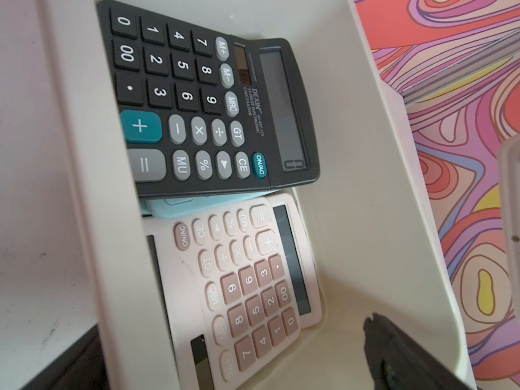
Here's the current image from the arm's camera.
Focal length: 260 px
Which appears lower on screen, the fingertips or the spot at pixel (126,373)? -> the spot at pixel (126,373)
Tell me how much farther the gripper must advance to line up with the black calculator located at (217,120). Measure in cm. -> 10.9 centimetres
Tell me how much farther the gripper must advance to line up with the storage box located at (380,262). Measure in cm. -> 10.4 centimetres
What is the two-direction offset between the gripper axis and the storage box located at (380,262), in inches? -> 4.6 inches right, 2.6 inches down
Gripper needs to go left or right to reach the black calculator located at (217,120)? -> left
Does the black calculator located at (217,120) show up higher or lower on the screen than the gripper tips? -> higher
